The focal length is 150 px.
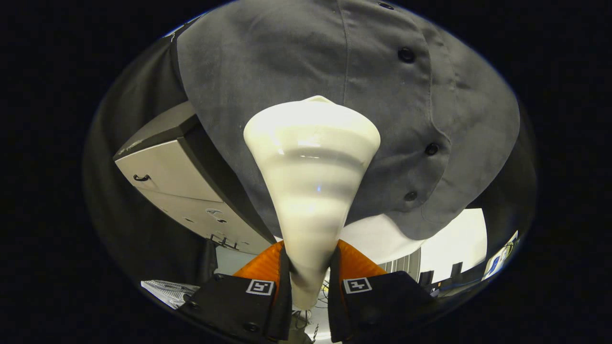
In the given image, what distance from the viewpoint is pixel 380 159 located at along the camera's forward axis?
0.491 feet
